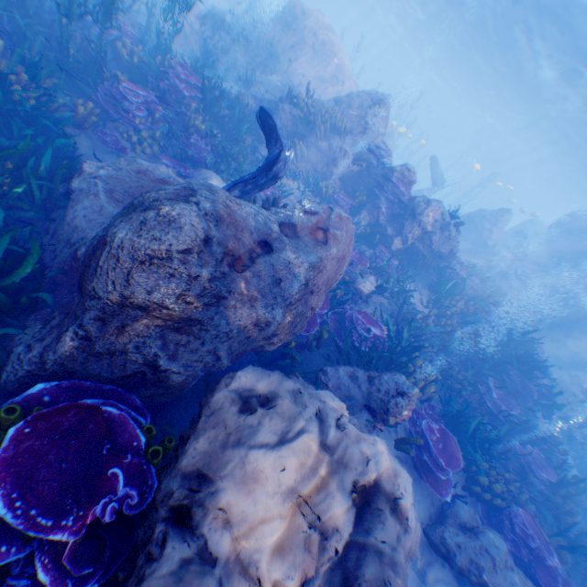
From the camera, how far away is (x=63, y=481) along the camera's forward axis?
90.3 inches

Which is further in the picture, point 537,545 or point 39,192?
point 537,545

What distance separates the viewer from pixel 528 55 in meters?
21.0

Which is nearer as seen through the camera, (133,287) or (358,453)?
(358,453)

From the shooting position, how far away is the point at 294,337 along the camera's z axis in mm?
6809

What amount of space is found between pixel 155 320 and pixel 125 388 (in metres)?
0.98

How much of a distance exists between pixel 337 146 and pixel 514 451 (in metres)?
11.6

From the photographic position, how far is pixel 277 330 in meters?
4.99

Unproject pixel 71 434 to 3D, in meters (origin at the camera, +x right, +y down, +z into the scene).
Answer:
(-1.92, 1.22, 2.53)

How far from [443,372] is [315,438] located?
817 centimetres

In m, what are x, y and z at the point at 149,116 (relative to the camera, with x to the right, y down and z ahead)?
(-4.17, -5.13, 8.53)

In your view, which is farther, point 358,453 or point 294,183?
point 294,183

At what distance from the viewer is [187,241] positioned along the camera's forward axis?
3.57m

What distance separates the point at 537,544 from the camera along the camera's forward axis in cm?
632

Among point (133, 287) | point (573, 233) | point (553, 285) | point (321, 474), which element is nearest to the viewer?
point (321, 474)

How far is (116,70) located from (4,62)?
10.3 ft

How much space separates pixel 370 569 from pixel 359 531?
0.95 ft

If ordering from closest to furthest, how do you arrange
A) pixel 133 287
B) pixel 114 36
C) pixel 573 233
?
pixel 133 287
pixel 114 36
pixel 573 233

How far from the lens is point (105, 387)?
346 centimetres

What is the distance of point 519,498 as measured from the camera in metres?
7.30

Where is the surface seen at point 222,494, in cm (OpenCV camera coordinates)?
(-55, 157, 229)

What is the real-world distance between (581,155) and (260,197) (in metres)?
35.7

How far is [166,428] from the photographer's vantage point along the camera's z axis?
387 cm
